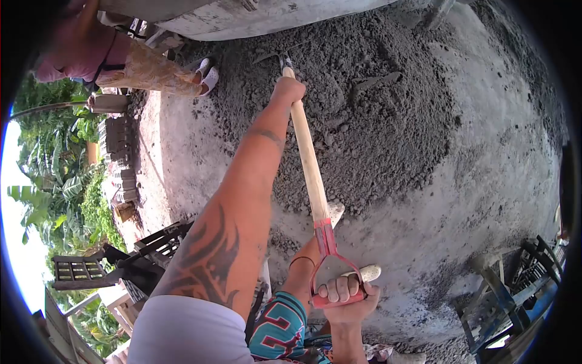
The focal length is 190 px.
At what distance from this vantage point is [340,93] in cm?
59.8

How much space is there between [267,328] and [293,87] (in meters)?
0.650

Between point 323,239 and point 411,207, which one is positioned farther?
point 411,207

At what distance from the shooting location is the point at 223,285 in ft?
0.470

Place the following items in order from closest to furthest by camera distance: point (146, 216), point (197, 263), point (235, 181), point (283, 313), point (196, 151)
point (197, 263) < point (235, 181) < point (283, 313) < point (196, 151) < point (146, 216)

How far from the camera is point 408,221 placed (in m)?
0.951

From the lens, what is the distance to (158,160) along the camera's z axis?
1590 mm

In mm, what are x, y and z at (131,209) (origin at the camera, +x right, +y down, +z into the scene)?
(-2395, 314, 2104)

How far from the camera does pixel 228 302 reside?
0.135 meters

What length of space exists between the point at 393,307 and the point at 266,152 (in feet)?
5.275

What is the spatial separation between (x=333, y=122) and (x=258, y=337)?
0.776 meters

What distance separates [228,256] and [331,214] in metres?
0.904

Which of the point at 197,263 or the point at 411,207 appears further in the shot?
the point at 411,207

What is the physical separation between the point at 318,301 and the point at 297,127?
38.4 cm

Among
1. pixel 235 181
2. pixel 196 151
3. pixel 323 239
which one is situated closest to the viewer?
pixel 235 181

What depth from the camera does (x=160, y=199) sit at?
1706 mm

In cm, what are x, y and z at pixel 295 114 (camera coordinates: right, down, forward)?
(1.6, -18.3, 43.9)

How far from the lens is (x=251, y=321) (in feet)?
1.525

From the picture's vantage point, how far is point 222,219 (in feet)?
0.615

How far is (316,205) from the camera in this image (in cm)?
37.3

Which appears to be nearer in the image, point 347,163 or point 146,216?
point 347,163

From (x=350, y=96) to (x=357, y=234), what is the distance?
2.594ft

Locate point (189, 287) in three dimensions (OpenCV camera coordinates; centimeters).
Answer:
(-8.3, 8.3, 12.5)
